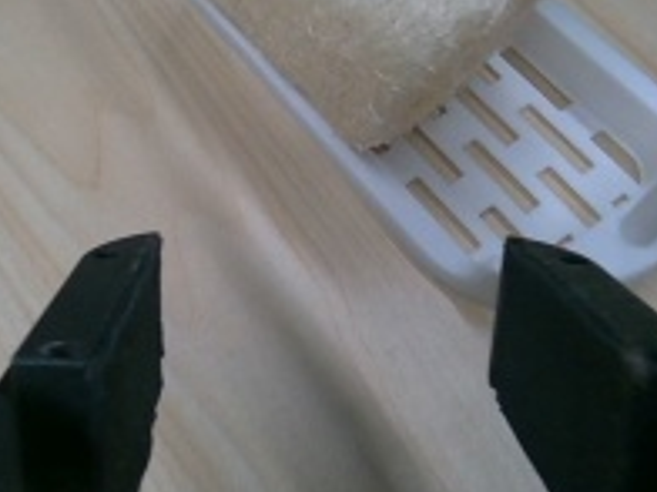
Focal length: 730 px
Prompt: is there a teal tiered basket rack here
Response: No

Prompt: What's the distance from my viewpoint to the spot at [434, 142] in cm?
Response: Estimated at 18.0 centimetres.

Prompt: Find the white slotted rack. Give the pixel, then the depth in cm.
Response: [554, 142], 18.1 centimetres

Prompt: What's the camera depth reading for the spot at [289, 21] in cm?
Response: The camera is 14.7 centimetres from the spot at [289, 21].

